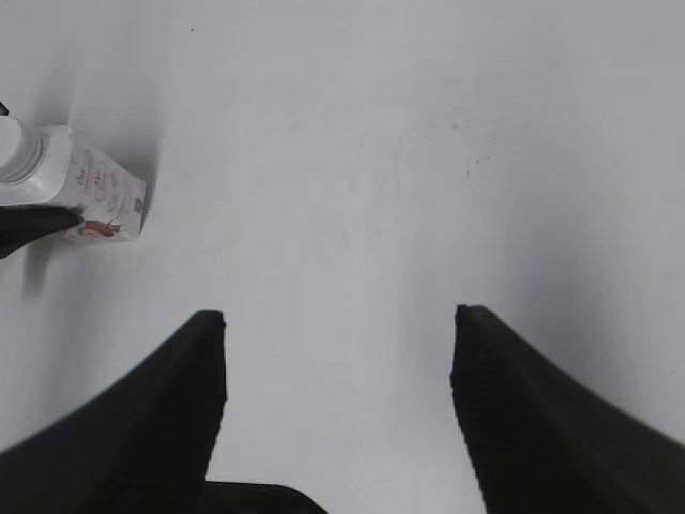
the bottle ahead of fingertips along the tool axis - 24.8 cm.
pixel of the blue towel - No blue towel in this image.
